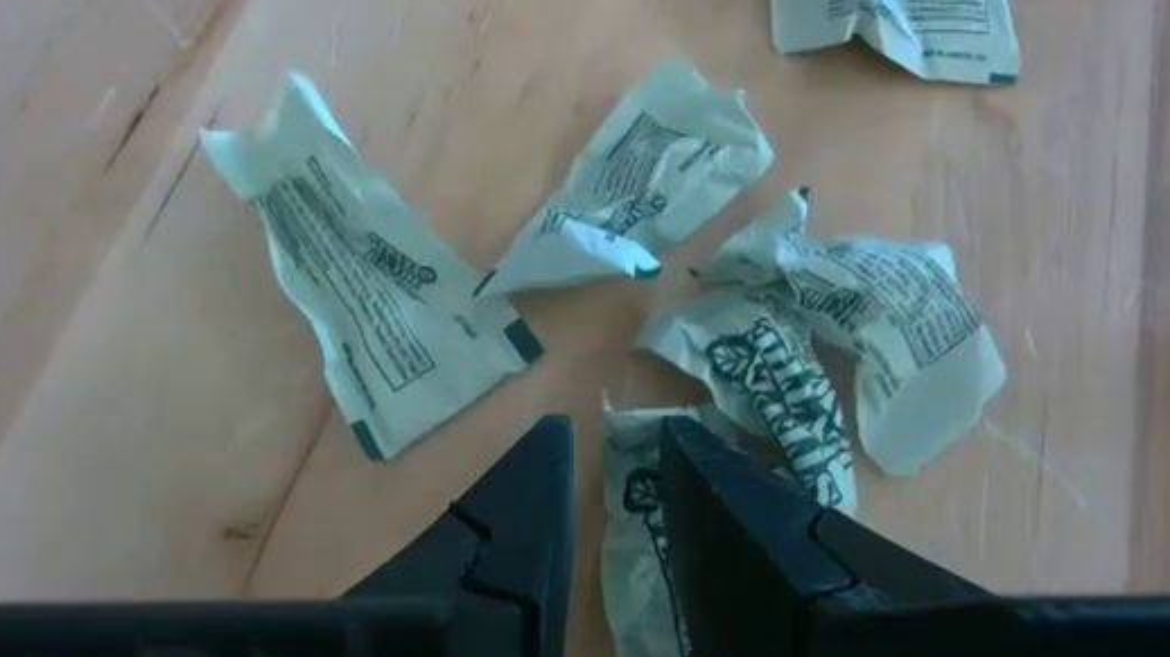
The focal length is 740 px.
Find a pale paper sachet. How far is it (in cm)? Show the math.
Location: (423, 344)
Edges: (267, 120), (460, 409)
Span in pixels = √((460 - 267)² + (409 - 120)²) = 348 px
Real span ≈ 5.7 cm
Distance from the camera = focal length · real span / span in pixels = 740 · 5.7 / 348 = 12.1 cm
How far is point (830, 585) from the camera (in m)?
0.061
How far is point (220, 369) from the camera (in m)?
0.118
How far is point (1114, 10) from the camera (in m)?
0.154
